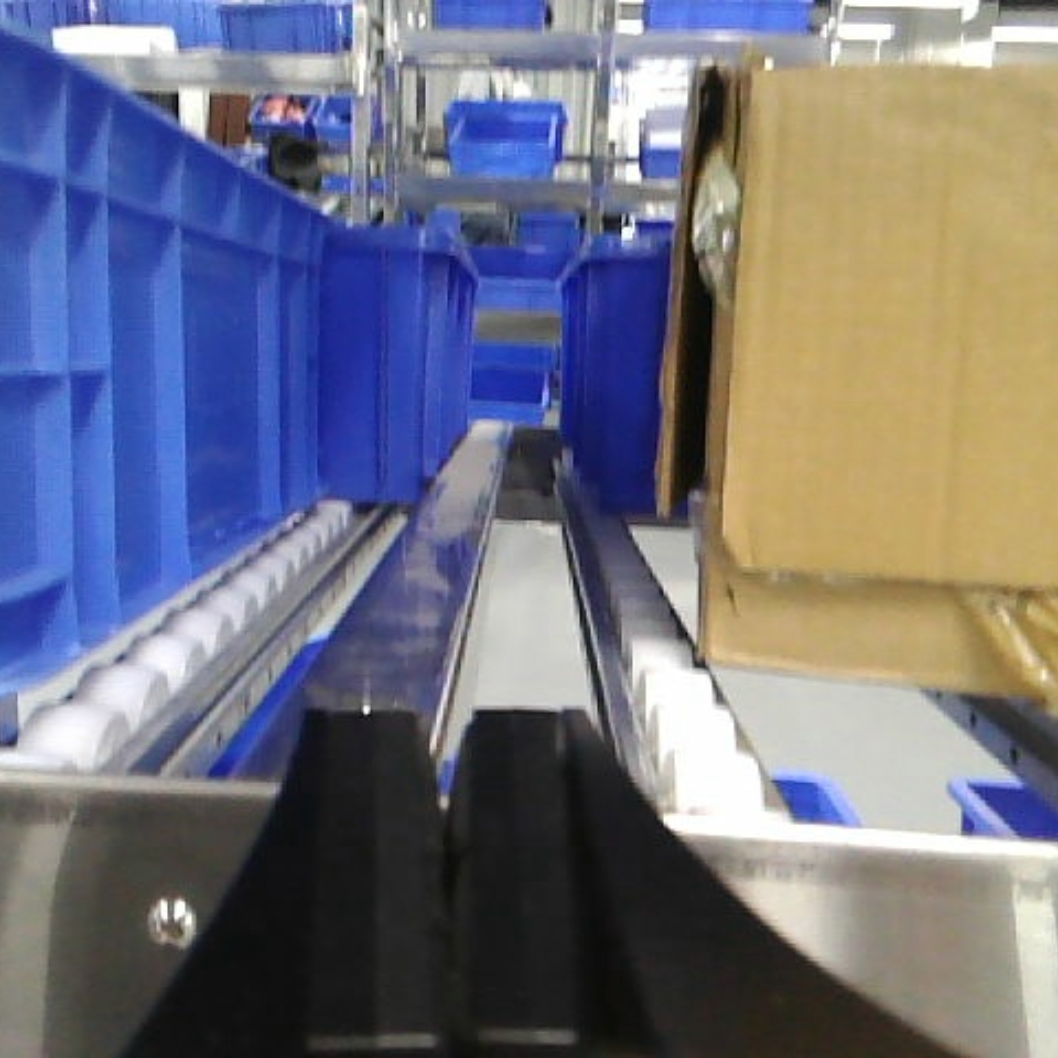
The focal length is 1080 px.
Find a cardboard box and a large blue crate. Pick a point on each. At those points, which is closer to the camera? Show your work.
Cardboard box: at (931, 424), depth ≈ 33.5 cm
Large blue crate: at (29, 318), depth ≈ 29.0 cm
Depths: 29.0 < 33.5
Closer: large blue crate
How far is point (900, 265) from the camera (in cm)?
33.2
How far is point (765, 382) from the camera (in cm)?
34.2
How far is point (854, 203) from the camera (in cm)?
33.2
